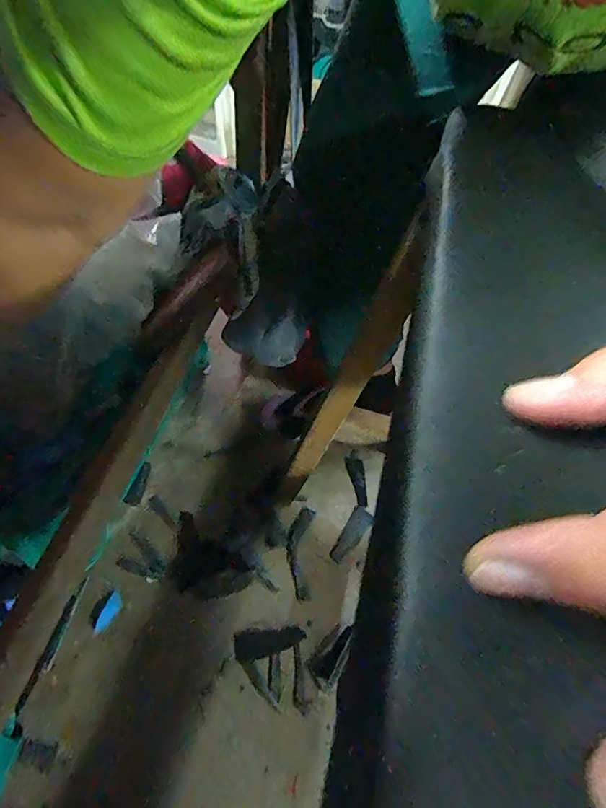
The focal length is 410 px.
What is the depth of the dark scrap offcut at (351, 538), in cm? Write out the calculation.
Edge pixels: (366, 509), (336, 563)
Physical size ≈ 9.7 cm
Apparent size = √((366 − 336)² + (563 − 509)²) = 62 px
Distance from the camera = focal length × physical size ÷ apparent size = 410 × 9.7 ÷ 62 = 64.1 cm
